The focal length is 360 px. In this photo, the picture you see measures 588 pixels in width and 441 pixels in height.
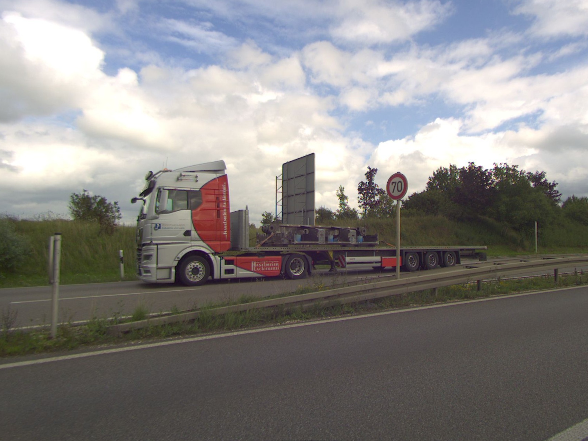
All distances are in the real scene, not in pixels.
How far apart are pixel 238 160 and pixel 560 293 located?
9.85m

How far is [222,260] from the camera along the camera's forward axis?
38.6ft

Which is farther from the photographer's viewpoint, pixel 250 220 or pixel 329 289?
pixel 250 220

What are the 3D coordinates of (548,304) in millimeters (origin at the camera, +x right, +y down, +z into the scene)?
(5229, 1661, 7141)

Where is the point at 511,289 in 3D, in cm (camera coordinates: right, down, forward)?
(557, 171, 898)

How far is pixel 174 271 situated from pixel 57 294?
2.88 meters

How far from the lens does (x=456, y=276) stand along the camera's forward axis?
8.54 meters

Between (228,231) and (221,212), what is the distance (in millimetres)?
631

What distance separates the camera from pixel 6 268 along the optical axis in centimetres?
1453

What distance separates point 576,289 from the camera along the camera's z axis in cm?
873

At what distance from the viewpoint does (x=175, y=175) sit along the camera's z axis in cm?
1159

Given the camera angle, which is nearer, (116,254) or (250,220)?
(250,220)

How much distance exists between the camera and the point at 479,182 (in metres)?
41.1

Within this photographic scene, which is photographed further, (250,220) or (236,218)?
(250,220)

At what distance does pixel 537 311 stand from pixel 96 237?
59.4ft

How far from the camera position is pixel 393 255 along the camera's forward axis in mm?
15397

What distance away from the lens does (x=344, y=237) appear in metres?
14.5

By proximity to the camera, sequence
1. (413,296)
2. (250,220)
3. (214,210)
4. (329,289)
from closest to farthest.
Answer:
(329,289)
(413,296)
(214,210)
(250,220)

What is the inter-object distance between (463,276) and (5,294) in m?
11.4

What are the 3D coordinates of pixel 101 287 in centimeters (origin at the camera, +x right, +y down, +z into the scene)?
(-529, 179, 1025)

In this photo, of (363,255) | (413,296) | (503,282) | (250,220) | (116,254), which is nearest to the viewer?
(413,296)

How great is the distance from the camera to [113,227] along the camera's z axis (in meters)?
19.3

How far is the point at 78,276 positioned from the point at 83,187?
1141 cm
